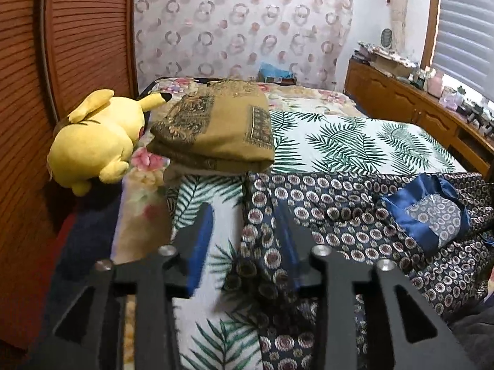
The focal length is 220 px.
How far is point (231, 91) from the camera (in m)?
0.424
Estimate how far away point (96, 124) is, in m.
0.486
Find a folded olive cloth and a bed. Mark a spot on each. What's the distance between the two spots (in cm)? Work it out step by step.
Folded olive cloth: at (216, 130), depth ~ 28.3 cm
Bed: at (354, 145), depth ~ 39.5 cm
Offset across the image ~ 25.5 cm
Depth offset = 39.5 - 28.3 = 11.2 cm
Total distance = sqrt(offset across the image**2 + depth offset**2) = sqrt(25.5**2 + 11.2**2) = 27.9 cm
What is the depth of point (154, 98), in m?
0.724
